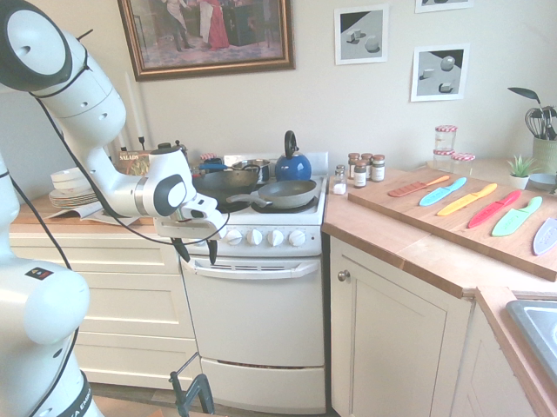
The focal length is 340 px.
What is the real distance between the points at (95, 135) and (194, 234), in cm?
40.1
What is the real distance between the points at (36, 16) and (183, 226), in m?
0.583
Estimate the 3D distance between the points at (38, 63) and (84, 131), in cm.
18.2
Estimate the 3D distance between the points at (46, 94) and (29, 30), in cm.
14.3
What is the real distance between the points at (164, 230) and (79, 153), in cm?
34.7
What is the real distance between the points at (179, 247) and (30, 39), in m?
0.660
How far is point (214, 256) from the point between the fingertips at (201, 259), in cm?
5.4
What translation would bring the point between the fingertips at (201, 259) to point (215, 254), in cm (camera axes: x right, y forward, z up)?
4.5, -2.6, 1.6
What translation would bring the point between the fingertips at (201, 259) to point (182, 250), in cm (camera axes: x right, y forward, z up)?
-5.1, -1.7, 2.8
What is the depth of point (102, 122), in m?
0.571
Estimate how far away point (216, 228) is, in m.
0.880
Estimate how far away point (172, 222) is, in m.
0.918
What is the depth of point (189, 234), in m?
0.924
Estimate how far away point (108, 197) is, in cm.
75.3
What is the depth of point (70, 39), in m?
0.509
